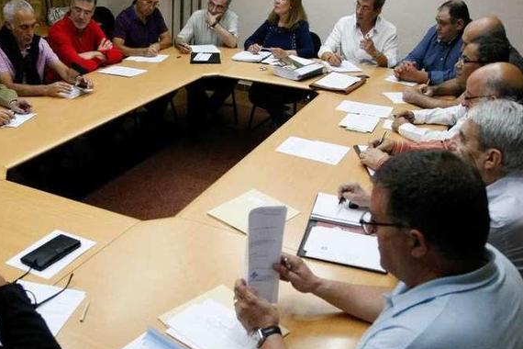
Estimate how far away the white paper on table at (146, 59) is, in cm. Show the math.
Opposite edges: (123, 60), (168, 57)
True span ≈ 36.6 cm
Span in pixels = √((168 - 123)² + (60 - 57)²) = 45 px
Focal length ≈ 500 px
Distance from the camera = focal length × true span / span in pixels = 500 × 36.6 / 45 = 406.7 cm
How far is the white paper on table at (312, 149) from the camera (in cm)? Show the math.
Opposite edges: (280, 143), (345, 156)
True span ≈ 32.6 cm
Span in pixels = √((345 - 280)² + (156 - 143)²) = 66 px
Distance from the camera = focal length × true span / span in pixels = 500 × 32.6 / 66 = 247.0 cm
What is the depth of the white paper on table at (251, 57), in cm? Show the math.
Opposite edges: (232, 56), (270, 57)
True span ≈ 32.3 cm
Span in pixels = √((270 - 232)² + (57 - 56)²) = 38 px
Distance from the camera = focal length × true span / span in pixels = 500 × 32.3 / 38 = 425.0 cm
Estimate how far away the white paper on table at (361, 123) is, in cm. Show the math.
Opposite edges: (340, 120), (376, 126)
True span ≈ 20.6 cm
Span in pixels = √((376 - 340)² + (126 - 120)²) = 36 px
Distance from the camera = focal length × true span / span in pixels = 500 × 20.6 / 36 = 286.1 cm
